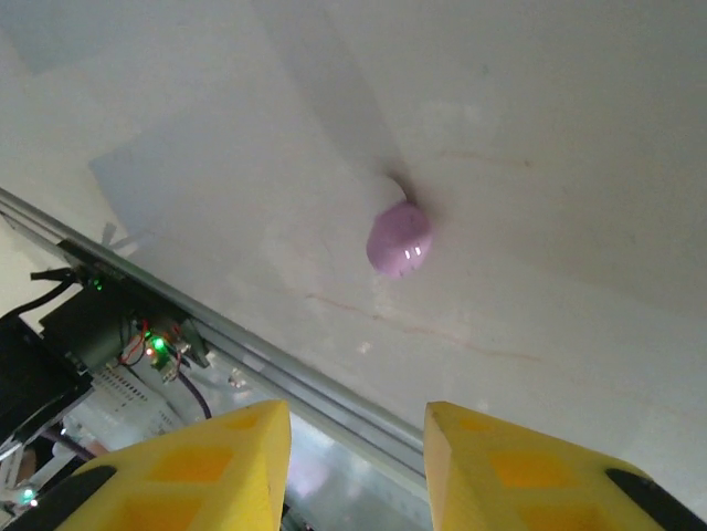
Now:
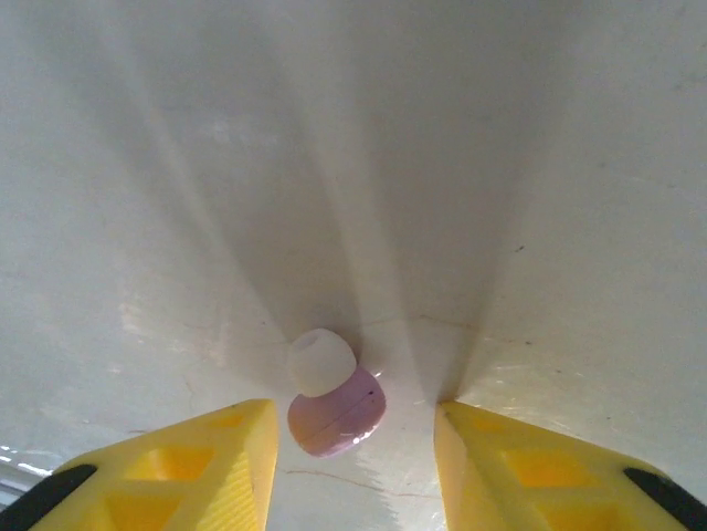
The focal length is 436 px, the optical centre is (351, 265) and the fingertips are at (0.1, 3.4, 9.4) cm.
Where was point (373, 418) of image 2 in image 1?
[418, 235]
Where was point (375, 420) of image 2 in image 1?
[419, 237]
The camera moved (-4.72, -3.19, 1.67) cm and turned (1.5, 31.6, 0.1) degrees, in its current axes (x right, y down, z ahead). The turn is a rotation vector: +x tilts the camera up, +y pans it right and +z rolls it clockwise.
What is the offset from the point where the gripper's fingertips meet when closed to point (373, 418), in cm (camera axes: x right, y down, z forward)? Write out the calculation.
In image 1: (418, 235)
Lens distortion: small
With the camera's turn undone = (418, 235) rotated by (-1.5, -31.6, -0.1) degrees = (167, 245)
Parallax in x = 167 - 373 = -206 px
Pixels from centre = 167 - 351 = -184 px
Depth = (focal length * move right - pixels from centre * move ahead) / parallax = (436 * (-4.72) - (-184) * 1.67) / (-206) = (-2057.92 - (-307.28)) / (-206) = -1750.64 / (-206) = 8.5 cm
Right of the camera = (x - centre x) * depth / focal length = (373 - 351) * 8.5 / 436 = 0.4 cm
Down from the camera = (y - centre y) * depth / focal length = (418 - 265) * 8.5 / 436 = 3.0 cm
Offset = (right, down, depth) - fingertips = (0.4, 3.0, 8.5) - (0.1, 3.4, 9.4) = (0.3, -0.4, -0.9) cm
Between the fingers? yes
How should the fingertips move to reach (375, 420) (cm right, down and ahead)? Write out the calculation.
In image 1: (419, 237)
Lens distortion: small
With the camera's turn undone = (419, 237) rotated by (-1.5, -31.6, -0.1) degrees = (168, 247)
Parallax in x = 168 - 375 = -207 px
Pixels from centre = 168 - 351 = -183 px
Depth = (focal length * move right - pixels from centre * move ahead) / parallax = (436 * (-4.72) - (-183) * 1.67) / (-207) = (-2057.92 - (-305.61)) / (-207) = -1752.31 / (-207) = 8.5 cm
Right of the camera = (x - centre x) * depth / focal length = (375 - 351) * 8.5 / 436 = 0.5 cm
Down from the camera = (y - centre y) * depth / focal length = (420 - 265) * 8.5 / 436 = 3.0 cm
Offset = (right, down, depth) - fingertips = (0.5, 3.0, 8.5) - (0.1, 3.4, 9.4) = (0.4, -0.4, -0.9) cm
Between the fingers? yes
